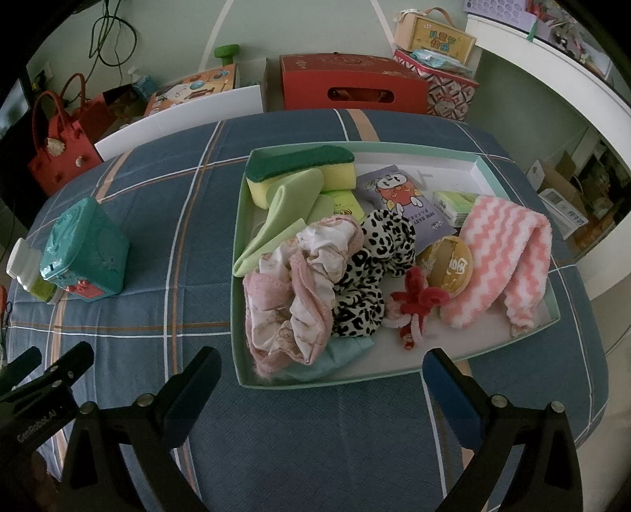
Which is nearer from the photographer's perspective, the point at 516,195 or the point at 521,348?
the point at 521,348

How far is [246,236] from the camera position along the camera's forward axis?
193 mm

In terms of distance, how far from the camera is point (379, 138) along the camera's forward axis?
296 mm

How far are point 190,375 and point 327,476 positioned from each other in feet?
0.429

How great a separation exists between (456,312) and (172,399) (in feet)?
0.593

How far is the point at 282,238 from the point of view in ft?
0.508

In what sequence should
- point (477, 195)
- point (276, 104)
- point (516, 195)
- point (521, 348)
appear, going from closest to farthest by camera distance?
point (521, 348), point (477, 195), point (516, 195), point (276, 104)

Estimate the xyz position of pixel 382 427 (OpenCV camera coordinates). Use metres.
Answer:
(0.046, 0.108, 0.147)

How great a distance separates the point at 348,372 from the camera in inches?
6.38

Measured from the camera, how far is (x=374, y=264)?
15.5 cm

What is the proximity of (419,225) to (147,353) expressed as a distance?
0.264m

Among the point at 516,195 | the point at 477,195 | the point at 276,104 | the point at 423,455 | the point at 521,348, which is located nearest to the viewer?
the point at 423,455

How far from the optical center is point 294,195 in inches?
6.57

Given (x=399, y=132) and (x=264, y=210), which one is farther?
(x=399, y=132)

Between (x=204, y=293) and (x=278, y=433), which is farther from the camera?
(x=204, y=293)

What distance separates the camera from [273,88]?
0.516 meters

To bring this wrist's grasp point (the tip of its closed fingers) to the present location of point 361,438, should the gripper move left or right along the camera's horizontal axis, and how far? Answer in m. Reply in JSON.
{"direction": "right", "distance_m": 0.029}

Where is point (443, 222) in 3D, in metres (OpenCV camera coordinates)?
(0.114, -0.051, 0.198)

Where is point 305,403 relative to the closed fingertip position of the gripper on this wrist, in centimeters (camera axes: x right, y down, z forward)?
(-1.1, 5.2, 2.7)

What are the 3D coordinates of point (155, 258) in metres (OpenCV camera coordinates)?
(-0.167, -0.020, 0.206)

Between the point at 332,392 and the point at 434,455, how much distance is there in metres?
0.100

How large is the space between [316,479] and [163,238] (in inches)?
10.36

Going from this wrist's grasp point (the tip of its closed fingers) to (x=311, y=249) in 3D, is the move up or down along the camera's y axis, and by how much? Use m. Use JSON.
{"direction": "up", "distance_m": 0.051}

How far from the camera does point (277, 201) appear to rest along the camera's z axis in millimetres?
162

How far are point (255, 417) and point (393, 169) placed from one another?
0.255 meters

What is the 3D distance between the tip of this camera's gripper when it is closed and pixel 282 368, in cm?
2.8

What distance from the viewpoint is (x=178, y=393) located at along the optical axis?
65 millimetres
